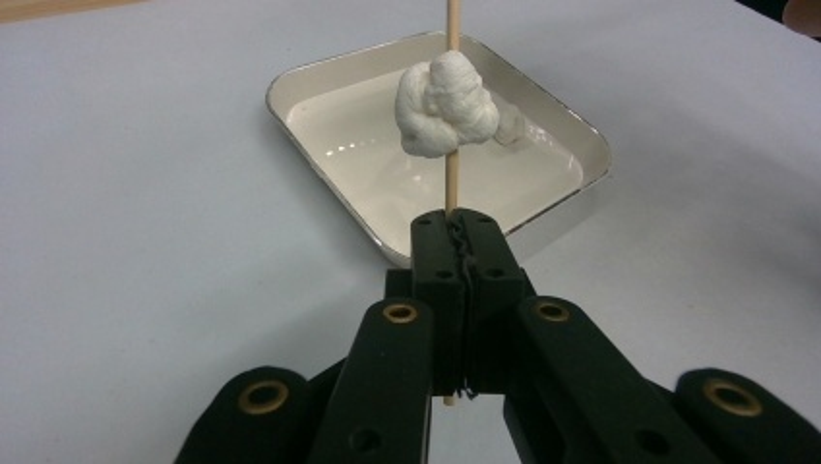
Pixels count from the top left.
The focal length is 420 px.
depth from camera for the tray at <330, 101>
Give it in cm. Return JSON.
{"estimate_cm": 25.0}
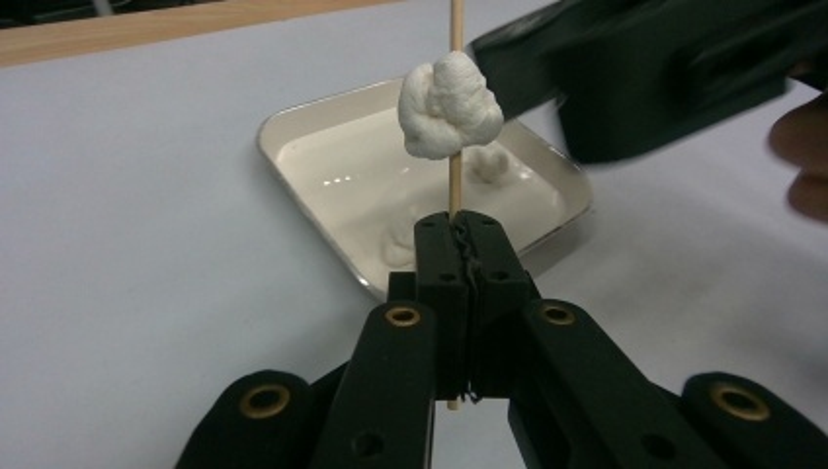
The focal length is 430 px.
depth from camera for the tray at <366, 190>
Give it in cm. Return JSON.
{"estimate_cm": 23.8}
